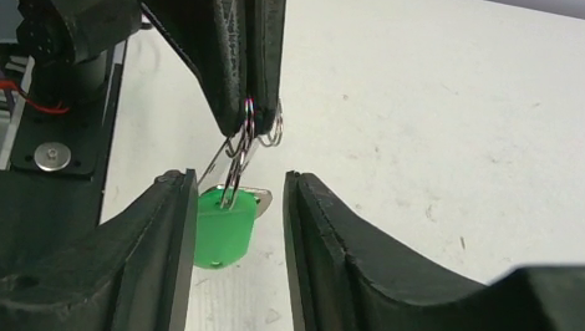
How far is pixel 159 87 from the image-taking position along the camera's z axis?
1.746ft

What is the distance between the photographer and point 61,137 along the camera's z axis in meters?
0.462

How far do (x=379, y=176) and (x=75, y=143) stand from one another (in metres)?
0.298

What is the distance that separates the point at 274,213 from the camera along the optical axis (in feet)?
1.649

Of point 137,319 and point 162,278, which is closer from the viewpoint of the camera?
point 137,319

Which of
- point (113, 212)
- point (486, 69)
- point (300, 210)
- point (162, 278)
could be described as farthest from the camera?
point (486, 69)

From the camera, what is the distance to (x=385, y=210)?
0.543 m

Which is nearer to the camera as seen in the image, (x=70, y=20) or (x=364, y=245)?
(x=364, y=245)

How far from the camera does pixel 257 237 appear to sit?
0.483 m

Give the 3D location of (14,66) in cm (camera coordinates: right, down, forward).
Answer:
(-26.4, -9.3, 48.6)

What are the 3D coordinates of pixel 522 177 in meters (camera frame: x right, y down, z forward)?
(0.256, 0.012, 0.628)

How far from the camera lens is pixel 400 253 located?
0.093 metres

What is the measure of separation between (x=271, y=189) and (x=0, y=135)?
24.7 cm

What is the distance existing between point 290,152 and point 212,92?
387 millimetres

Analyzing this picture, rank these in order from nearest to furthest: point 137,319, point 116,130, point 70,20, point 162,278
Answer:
point 137,319 < point 162,278 < point 70,20 < point 116,130

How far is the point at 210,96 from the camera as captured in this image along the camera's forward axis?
158 mm

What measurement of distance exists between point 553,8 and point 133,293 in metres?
0.919

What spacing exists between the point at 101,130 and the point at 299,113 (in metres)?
0.204

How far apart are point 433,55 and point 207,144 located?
0.339 meters

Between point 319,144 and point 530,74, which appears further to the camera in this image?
point 530,74

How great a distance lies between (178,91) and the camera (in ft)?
1.762

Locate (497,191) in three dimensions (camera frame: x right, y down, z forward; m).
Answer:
(0.219, 0.026, 0.605)

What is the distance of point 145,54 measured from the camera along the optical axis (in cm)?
54.8
